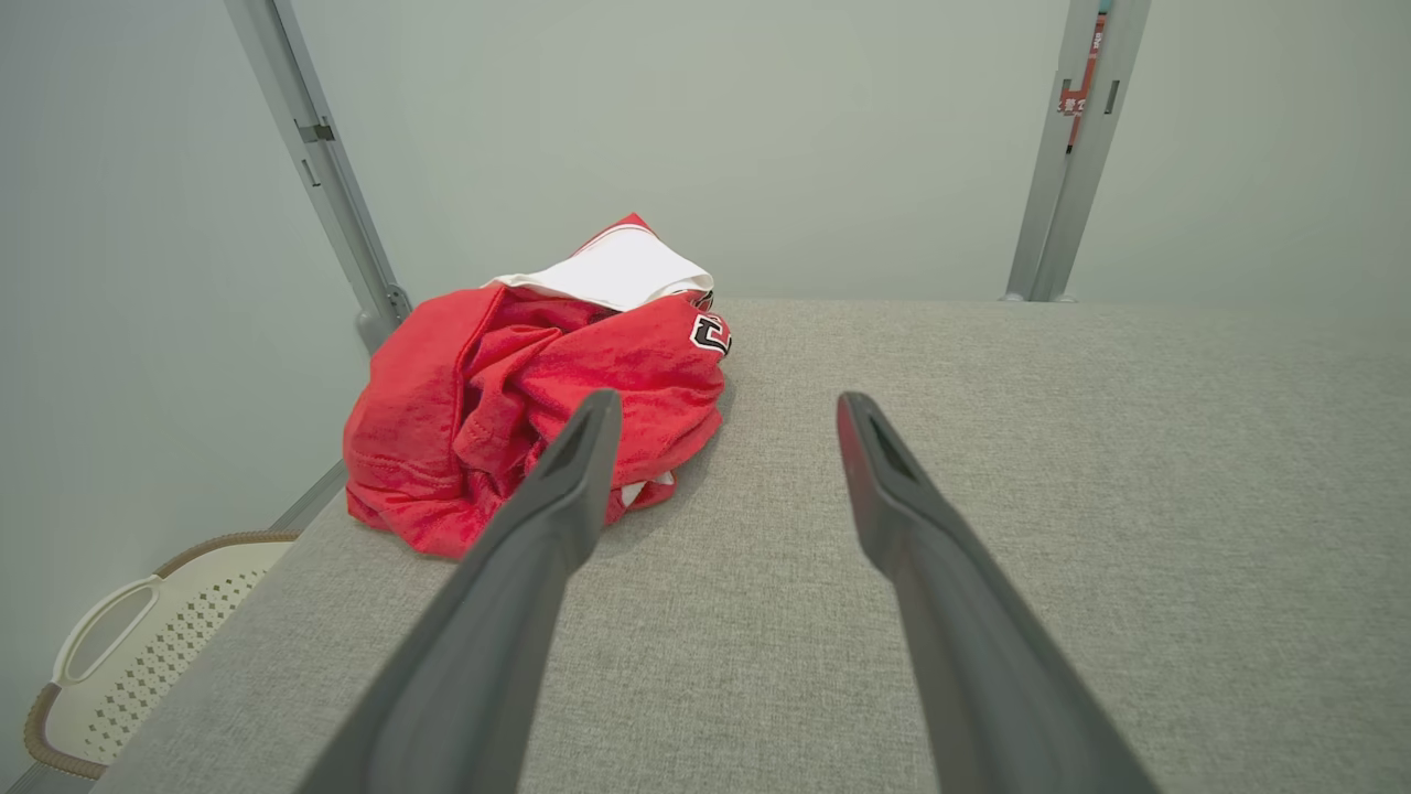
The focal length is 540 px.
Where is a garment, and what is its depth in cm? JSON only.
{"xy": [530, 398], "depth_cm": 25.3}
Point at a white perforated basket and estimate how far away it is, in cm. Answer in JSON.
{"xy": [121, 650], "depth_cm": 48.9}
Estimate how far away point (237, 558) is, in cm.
57.8
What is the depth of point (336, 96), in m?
0.731
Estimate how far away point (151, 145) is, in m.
0.506
